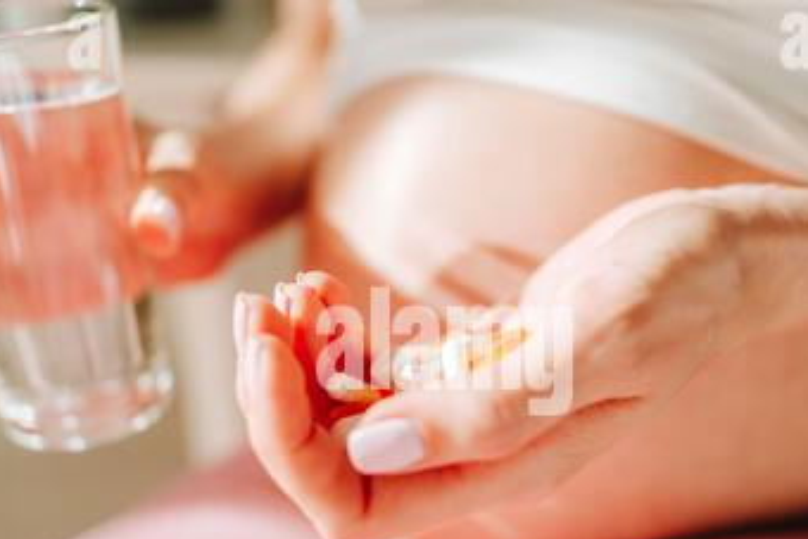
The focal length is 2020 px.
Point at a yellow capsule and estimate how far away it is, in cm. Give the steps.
Location: (352, 390)
Edges: (326, 383), (383, 397)
Size in pixels = sqrt((383 - 326)^2 + (397 - 383)^2) = 59 px
Actual size: about 1.4 cm
Distance = focal length * actual size / size in pixels = 2020 * 1.4 / 59 = 47.9 cm
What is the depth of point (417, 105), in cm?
62.8
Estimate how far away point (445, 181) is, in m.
0.61
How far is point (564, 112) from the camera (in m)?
0.60
